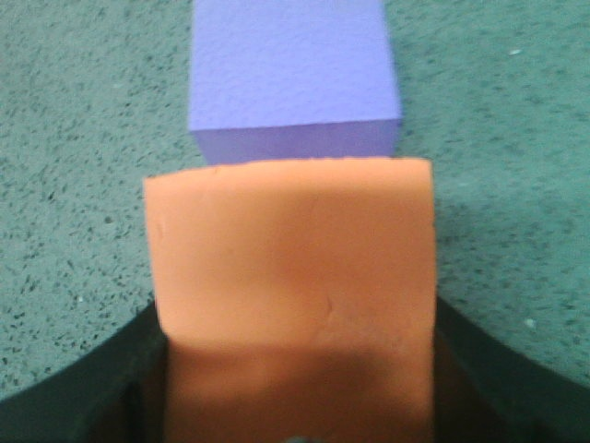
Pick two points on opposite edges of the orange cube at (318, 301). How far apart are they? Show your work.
Real size ≈ 5.3 cm
Opposite edges: (156, 304), (436, 299)
Size in pixels = √((436 − 156)² + (304 − 299)²) = 280 px
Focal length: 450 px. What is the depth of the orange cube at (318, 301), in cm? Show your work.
Distance from the camera = focal length × real size / size in pixels = 450 × 5.3 / 280 = 8.5 cm
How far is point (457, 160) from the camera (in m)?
0.18
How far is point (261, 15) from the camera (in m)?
0.14
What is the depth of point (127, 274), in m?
0.17
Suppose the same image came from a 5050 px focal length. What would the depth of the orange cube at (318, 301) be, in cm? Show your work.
Distance from the camera = focal length × real size / size in pixels = 5050 × 5.3 / 280 = 95.6 cm
